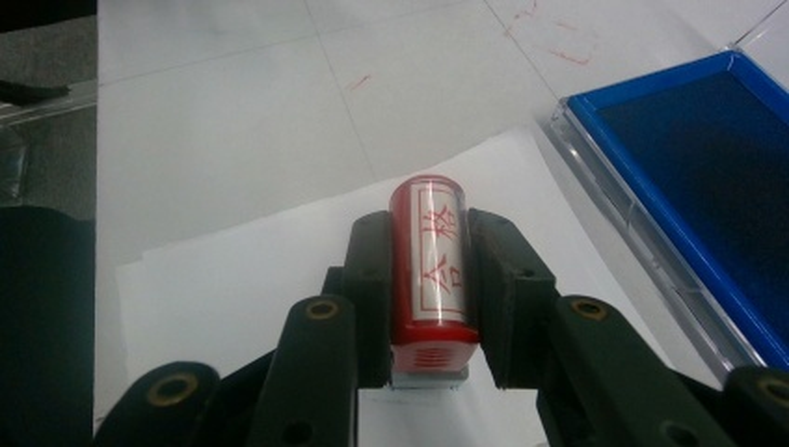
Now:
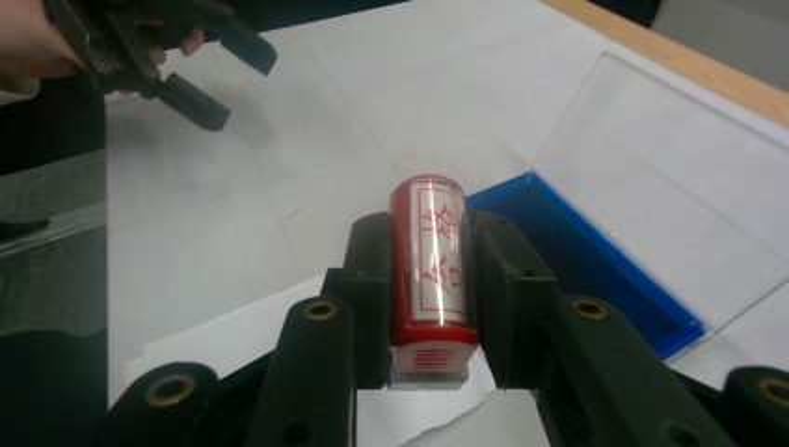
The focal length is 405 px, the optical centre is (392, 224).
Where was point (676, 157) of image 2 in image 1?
out of view
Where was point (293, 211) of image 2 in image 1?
[358, 79]
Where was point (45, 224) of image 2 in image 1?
[65, 92]
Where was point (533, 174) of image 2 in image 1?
[737, 54]
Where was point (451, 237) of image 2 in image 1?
moved
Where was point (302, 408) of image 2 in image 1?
on the gripper
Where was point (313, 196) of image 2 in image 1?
[388, 60]
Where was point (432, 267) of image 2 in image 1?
moved
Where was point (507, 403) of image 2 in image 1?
hidden
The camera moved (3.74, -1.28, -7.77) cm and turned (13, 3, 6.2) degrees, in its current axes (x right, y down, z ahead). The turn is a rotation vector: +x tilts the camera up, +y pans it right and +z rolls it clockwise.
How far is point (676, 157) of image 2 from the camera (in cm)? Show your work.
Match in image 1: out of view, so can't triangulate
Depth by eye ≈ 22.9 cm
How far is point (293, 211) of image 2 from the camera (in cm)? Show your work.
Match in image 1: (358, 79)
Lens distortion: small
With the camera's turn undone = (358, 79) rotated by (-13, -3, -6.2) degrees = (329, 181)
Disparity in x = 329 − 293 = 36 px
Pixels from centre = 329 − 392 = -63 px
Depth = (focal length × move right − pixels from centre × move ahead) / disparity = (405 × 3.74 − (-63) × (-7.77)) / 36 = (1514.7 − 489.51) / 36 = 1025.19 / 36 = 28.5 cm
